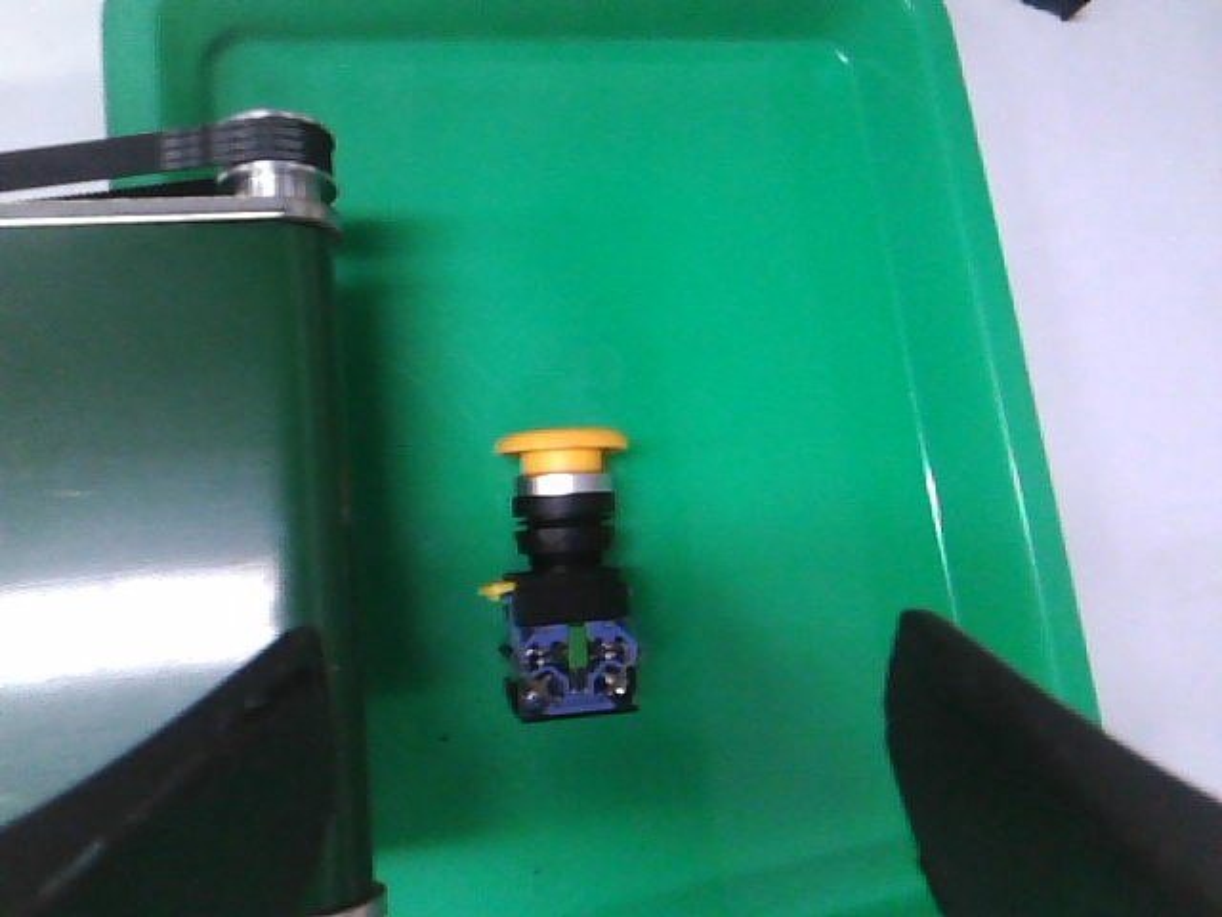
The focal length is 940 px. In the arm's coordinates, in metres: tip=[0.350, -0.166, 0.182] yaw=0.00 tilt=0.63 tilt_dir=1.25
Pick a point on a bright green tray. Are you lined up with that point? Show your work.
Bright green tray: at (694, 224)
Going straight down, the gripper lands at: (510, 678)
Error right in the picture ~ 0.064 m
Error up in the picture ~ 0.146 m
Picture right, in the arm's axes = (cos(yaw), sin(yaw)) = (cos(0.00), sin(0.00)) = (1.000, 0.000)
Picture up, in the arm's axes = (-sin(yaw), cos(yaw)) = (0.000, 1.000)
Move = error right * picture right + error up * picture up = 0.064 * (1.000, 0.000) + 0.146 * (0.000, 1.000) = (0.064, 0.146) m
Target = tip + move = (0.350, -0.166) + (0.064, 0.146) = (0.414, -0.020) m
Distance to move = sqrt(0.064**2 + 0.146**2) = 0.159 m
Lined up (within 0.02 m)? 0.159 >= 0.02, so no
